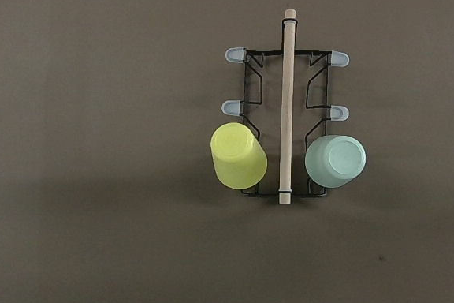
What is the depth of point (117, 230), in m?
0.840
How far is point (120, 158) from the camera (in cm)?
84.8
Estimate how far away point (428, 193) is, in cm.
84.3
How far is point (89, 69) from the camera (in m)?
0.872
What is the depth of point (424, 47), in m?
0.876
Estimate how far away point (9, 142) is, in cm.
84.8
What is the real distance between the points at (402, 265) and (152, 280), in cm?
38.7
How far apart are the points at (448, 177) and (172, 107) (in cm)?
44.9
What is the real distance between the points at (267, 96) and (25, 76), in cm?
38.8
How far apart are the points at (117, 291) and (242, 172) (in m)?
0.294
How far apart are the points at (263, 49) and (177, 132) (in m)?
0.191
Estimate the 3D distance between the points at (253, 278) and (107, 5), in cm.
49.8
